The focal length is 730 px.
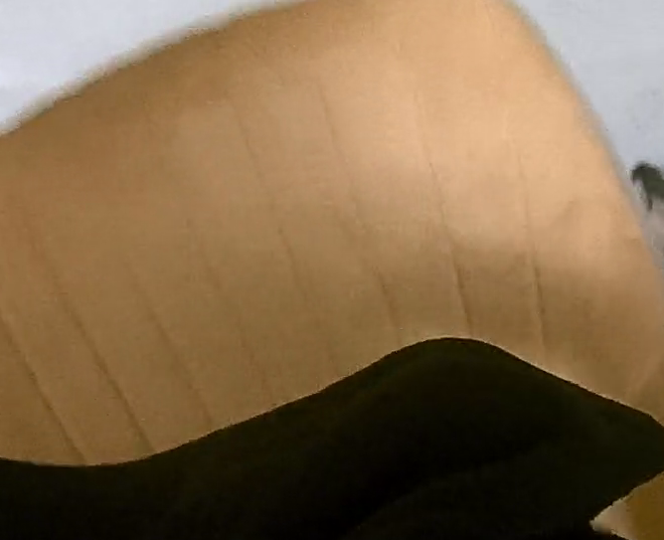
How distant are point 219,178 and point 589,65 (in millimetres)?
1149

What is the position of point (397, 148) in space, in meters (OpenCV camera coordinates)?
(0.026, -0.050, 0.301)

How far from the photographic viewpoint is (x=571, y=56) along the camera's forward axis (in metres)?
1.277

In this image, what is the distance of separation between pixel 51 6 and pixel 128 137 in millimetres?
1066

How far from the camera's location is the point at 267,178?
31.4 cm

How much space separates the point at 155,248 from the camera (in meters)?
0.327

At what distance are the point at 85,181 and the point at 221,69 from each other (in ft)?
0.260

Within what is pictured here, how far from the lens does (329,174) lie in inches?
12.13

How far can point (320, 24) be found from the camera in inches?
12.36

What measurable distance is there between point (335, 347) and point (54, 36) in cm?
115.4

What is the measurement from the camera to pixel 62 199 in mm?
332

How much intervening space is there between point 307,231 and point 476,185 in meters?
0.072

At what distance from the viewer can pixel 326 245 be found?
31.4 cm

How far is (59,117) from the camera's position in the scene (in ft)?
1.107

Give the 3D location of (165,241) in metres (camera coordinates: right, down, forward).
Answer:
(-0.072, -0.014, 0.326)

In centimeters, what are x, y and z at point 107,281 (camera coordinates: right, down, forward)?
(-10.1, 0.3, 33.1)

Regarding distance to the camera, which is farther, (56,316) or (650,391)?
(56,316)

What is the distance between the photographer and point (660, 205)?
129.5cm

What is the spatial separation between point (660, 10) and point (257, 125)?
1.167 m
